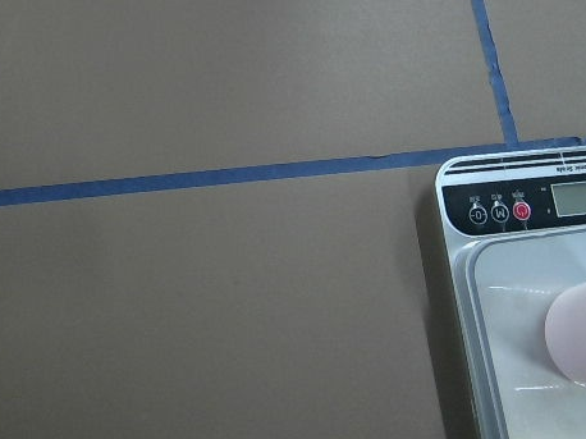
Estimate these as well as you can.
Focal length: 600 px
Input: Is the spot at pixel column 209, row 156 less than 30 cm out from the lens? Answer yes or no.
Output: no
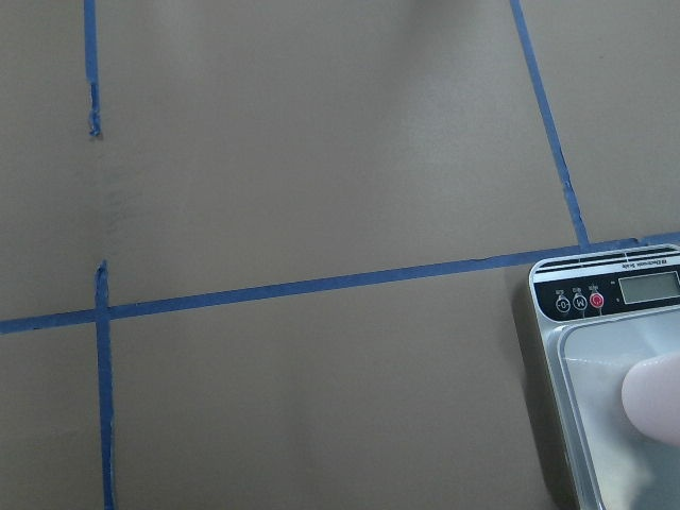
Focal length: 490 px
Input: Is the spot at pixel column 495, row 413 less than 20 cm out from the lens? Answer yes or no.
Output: no
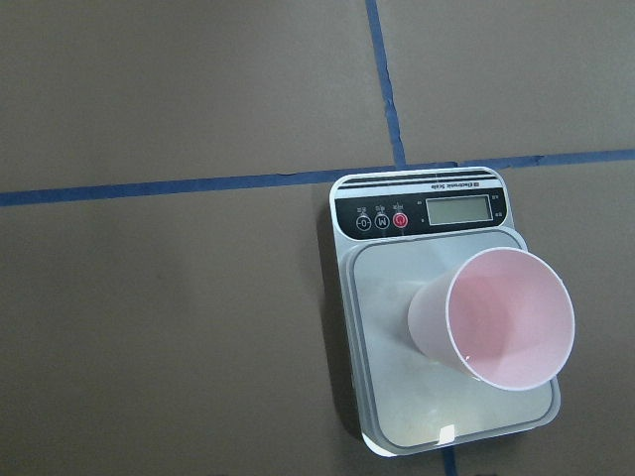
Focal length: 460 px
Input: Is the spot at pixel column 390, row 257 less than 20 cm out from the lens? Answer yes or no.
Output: no
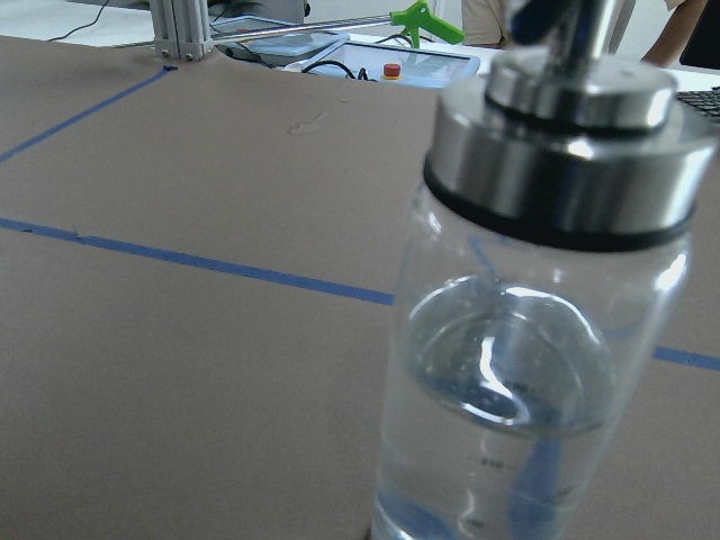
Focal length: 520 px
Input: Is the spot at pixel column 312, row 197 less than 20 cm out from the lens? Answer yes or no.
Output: no
